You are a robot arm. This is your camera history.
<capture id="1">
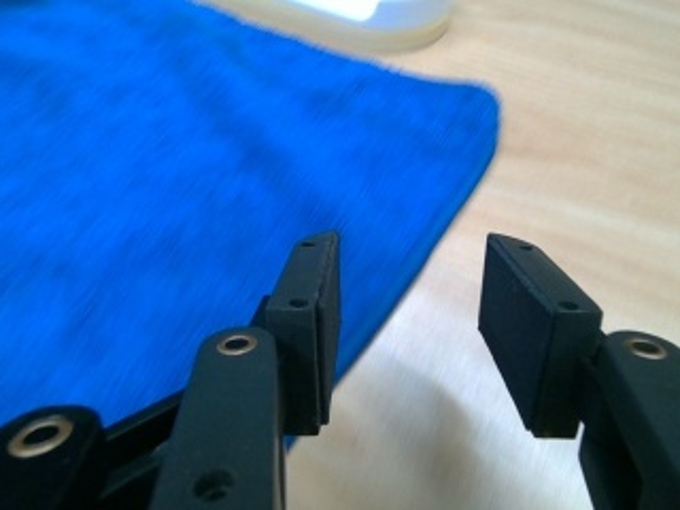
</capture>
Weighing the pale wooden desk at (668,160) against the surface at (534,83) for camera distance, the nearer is the pale wooden desk at (668,160).
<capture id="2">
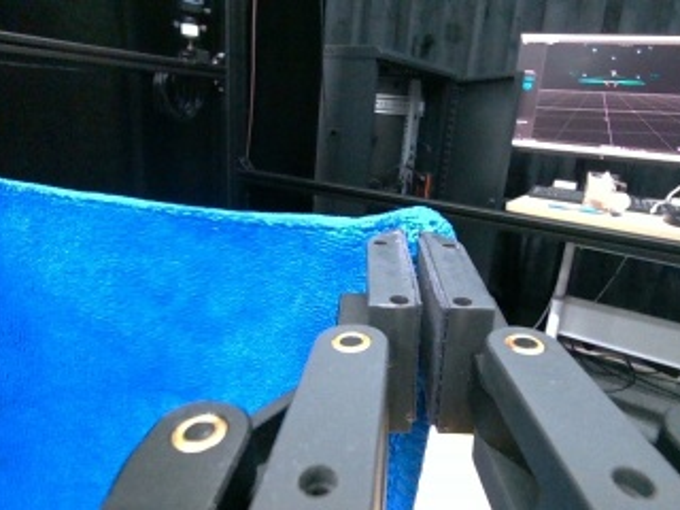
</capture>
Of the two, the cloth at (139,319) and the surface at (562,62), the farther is the surface at (562,62).
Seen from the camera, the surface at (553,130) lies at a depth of 56 inches.
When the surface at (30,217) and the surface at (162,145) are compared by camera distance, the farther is the surface at (162,145).
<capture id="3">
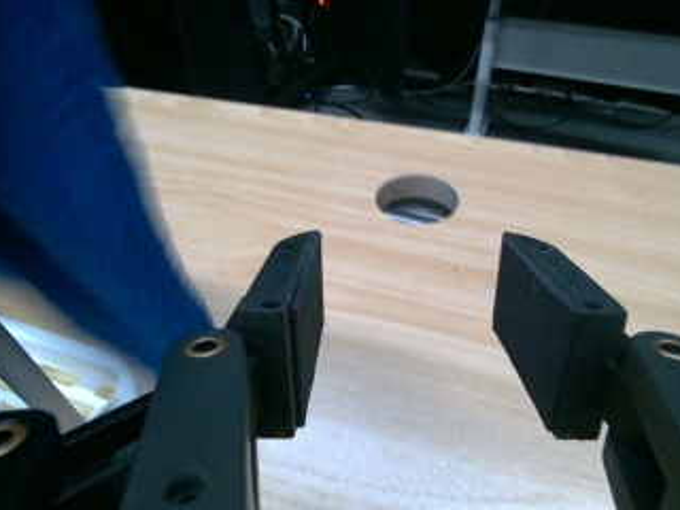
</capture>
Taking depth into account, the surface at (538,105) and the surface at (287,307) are 73 inches apart.
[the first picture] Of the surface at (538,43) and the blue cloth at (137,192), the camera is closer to the blue cloth at (137,192).
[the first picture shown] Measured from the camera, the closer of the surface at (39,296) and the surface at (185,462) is the surface at (185,462).
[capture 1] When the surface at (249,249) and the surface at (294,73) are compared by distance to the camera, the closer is the surface at (249,249).
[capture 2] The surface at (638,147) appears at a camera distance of 52 inches.
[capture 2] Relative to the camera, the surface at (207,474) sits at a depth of 2 inches.
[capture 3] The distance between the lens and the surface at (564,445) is 6 inches.
